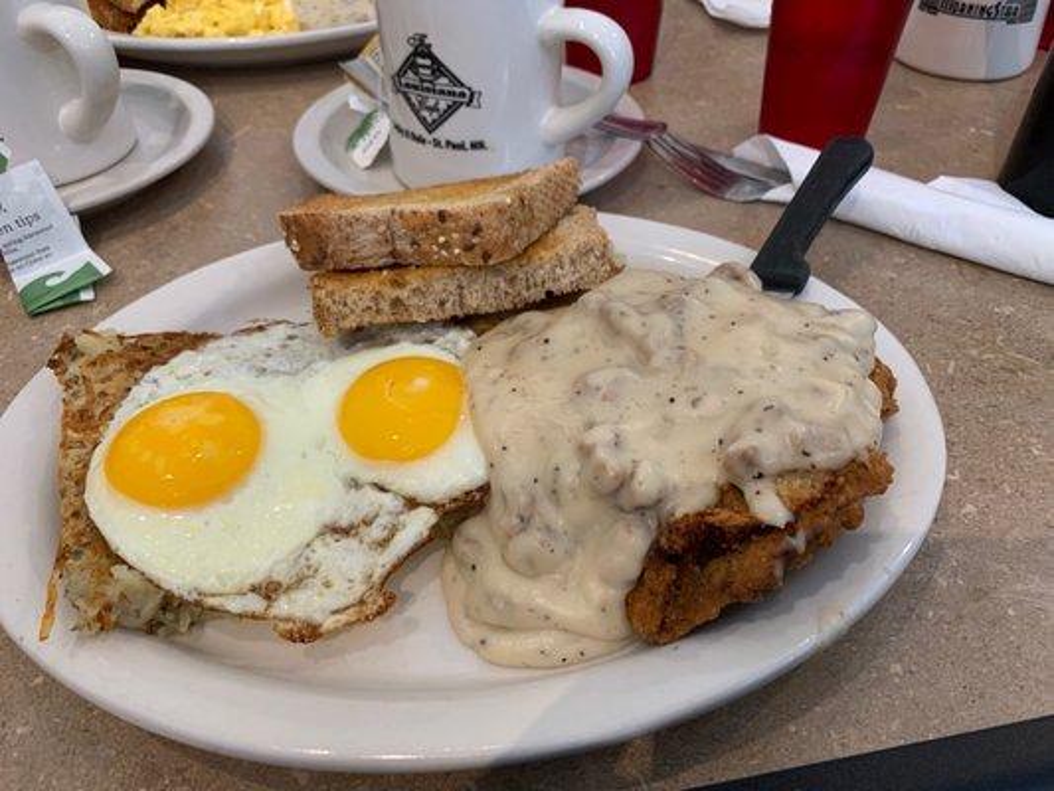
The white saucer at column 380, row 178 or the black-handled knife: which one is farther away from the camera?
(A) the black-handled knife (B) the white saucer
(B) the white saucer
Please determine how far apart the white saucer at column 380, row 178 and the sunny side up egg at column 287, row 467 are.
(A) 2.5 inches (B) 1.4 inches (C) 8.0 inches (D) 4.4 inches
(C) 8.0 inches
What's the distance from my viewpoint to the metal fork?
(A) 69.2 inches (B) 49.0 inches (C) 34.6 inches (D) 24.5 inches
(D) 24.5 inches
